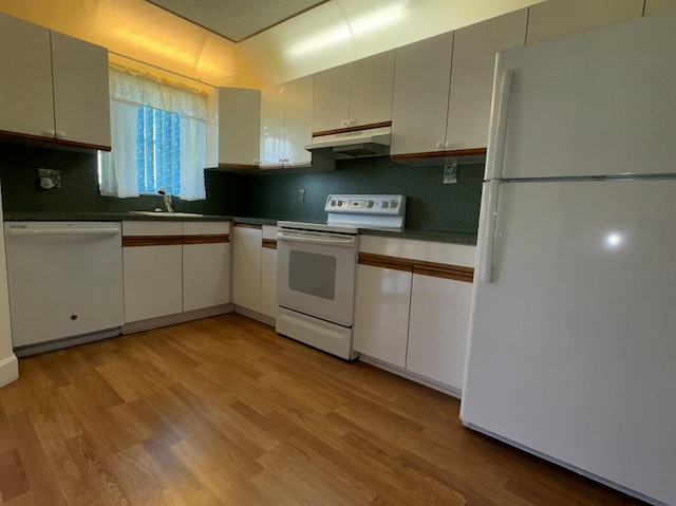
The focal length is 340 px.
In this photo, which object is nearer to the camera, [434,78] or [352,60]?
[434,78]

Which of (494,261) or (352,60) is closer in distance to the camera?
(494,261)

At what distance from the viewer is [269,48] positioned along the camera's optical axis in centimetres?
302

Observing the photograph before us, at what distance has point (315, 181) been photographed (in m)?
3.12

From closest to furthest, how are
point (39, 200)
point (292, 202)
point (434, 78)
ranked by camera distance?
point (434, 78), point (39, 200), point (292, 202)

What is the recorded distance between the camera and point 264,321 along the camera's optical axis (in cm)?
292

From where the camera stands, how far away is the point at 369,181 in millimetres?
2721

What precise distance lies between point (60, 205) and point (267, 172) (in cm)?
173

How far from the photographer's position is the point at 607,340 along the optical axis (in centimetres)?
117

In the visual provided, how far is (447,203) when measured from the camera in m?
2.30

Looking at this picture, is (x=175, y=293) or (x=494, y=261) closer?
(x=494, y=261)

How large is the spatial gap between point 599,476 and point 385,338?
1.10 meters

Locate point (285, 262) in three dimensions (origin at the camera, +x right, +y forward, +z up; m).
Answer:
(-0.39, 2.53, -0.07)

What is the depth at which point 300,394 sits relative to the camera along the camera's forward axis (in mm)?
1801

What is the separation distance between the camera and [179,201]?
3232 millimetres

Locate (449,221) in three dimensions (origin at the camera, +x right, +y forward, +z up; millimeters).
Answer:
(761, 2297, 216)

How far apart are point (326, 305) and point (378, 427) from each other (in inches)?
35.1

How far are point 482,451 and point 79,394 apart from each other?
194 centimetres

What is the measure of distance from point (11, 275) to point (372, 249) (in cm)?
211

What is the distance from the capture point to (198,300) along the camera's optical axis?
2863 millimetres

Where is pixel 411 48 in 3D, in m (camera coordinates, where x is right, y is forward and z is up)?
(0.46, 2.10, 1.28)

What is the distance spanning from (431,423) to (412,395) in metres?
0.24

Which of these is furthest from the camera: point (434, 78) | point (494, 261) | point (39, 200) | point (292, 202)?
point (292, 202)
